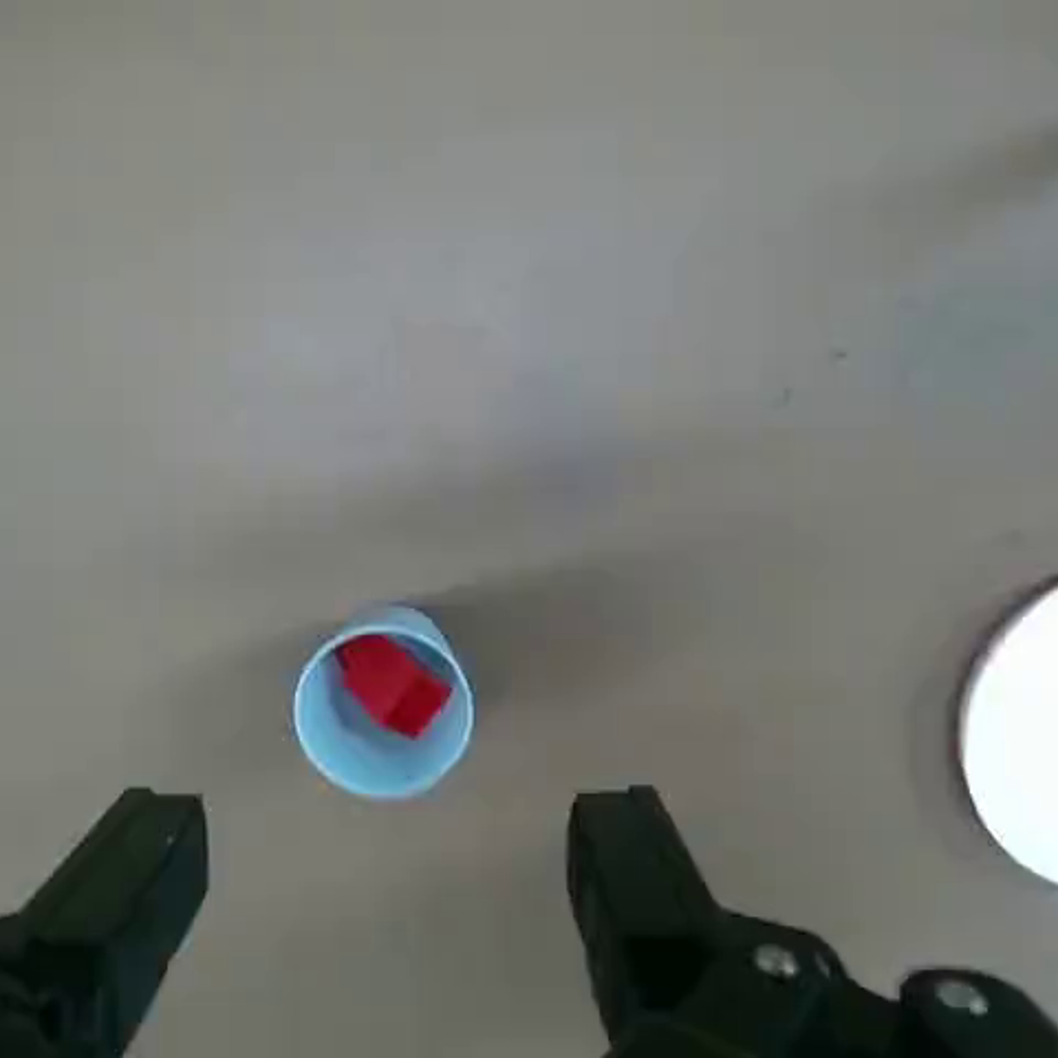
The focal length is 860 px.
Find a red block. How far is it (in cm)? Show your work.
Position in the image: (400, 693)
Endpoints: (343, 646), (431, 719)
Apparent size = √((431 - 343)² + (719 - 646)²) = 114 px
Real size ≈ 5.4 cm
Depth = focal length × real size / apparent size = 860 × 5.4 / 114 = 40.7 cm
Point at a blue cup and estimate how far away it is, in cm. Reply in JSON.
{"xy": [364, 759], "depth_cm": 39.3}
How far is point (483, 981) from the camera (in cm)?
47.6
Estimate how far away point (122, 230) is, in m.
0.41
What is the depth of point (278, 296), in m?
0.42
